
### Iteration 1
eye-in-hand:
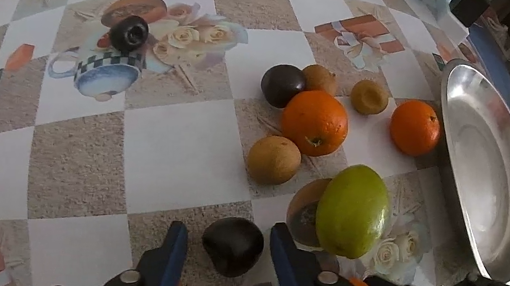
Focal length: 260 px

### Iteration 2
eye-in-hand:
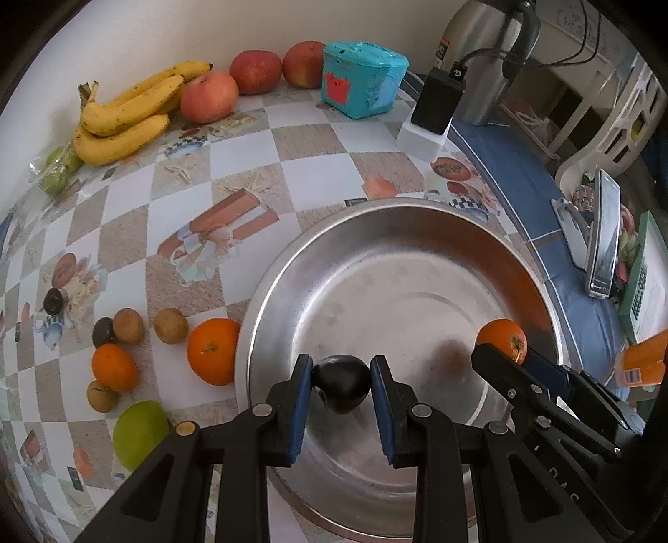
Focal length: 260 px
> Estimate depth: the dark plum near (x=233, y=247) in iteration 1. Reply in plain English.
Looks like 110 millimeters.

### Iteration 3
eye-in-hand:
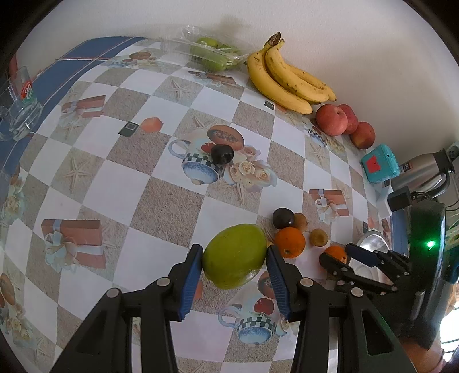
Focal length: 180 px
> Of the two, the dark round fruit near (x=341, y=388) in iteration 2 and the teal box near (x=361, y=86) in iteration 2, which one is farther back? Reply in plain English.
The teal box is more distant.
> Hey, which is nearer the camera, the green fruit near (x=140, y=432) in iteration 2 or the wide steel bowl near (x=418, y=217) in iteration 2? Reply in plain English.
Should be the green fruit.
